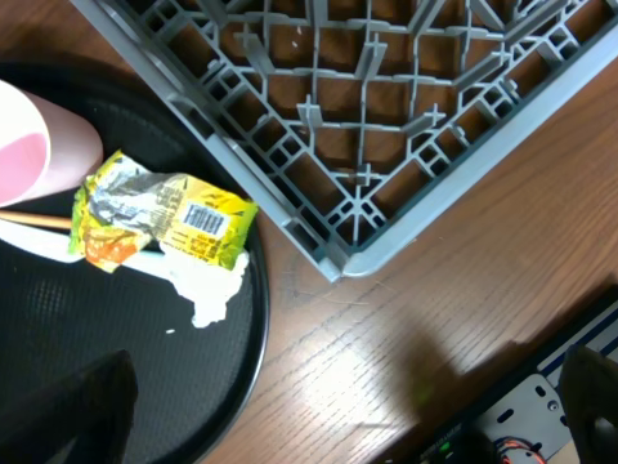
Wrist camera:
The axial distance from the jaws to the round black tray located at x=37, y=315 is 20 cm.
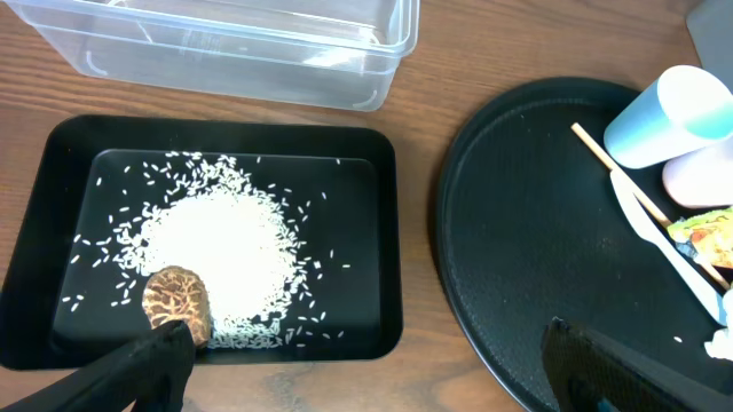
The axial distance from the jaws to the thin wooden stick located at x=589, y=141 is 31 cm.
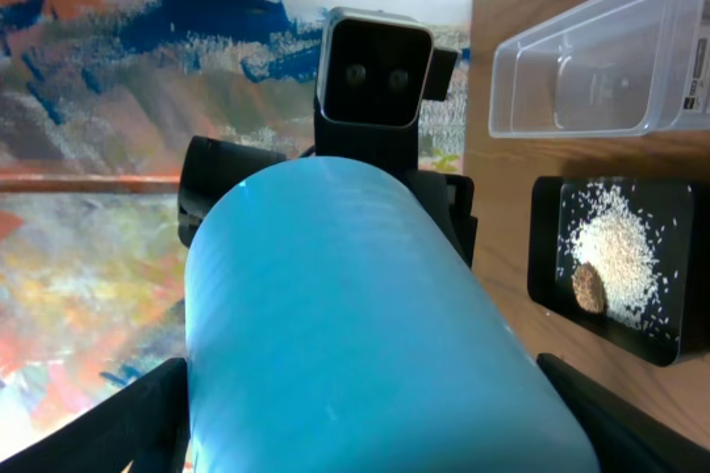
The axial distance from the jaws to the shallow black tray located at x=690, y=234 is 27 cm.
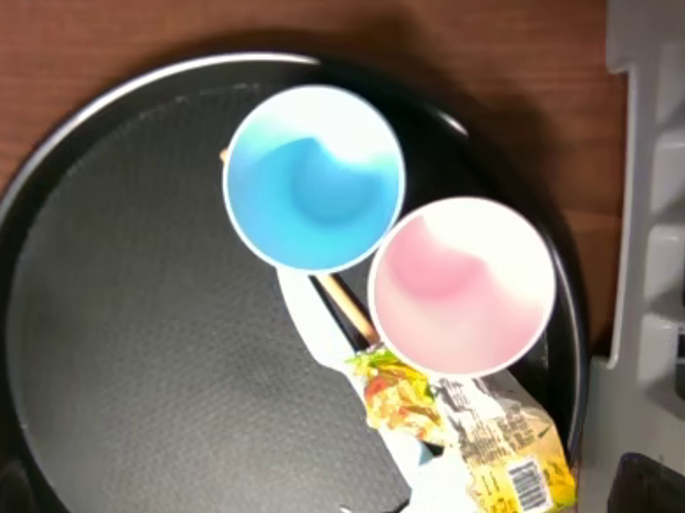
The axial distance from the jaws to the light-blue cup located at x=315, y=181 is 24 cm.
